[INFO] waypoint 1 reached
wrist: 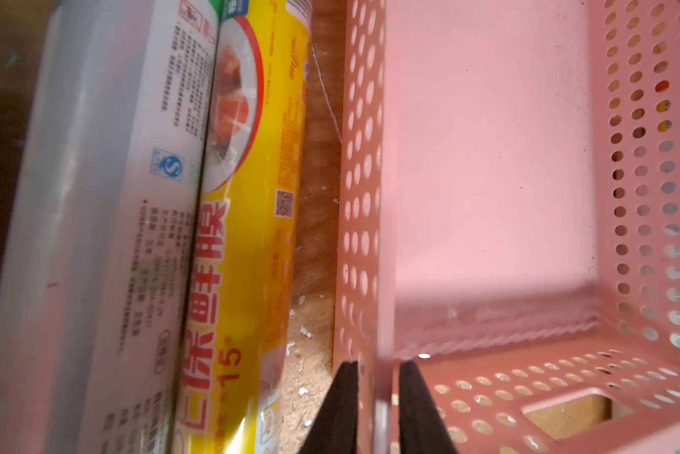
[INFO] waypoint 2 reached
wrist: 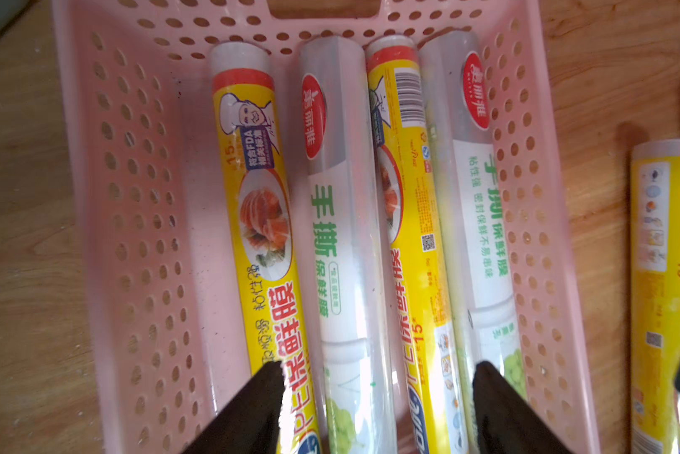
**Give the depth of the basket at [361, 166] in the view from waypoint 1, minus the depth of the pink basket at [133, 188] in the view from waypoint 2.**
-0.038 m

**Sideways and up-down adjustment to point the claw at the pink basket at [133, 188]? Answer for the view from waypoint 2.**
Left 0.134 m, then up 0.030 m

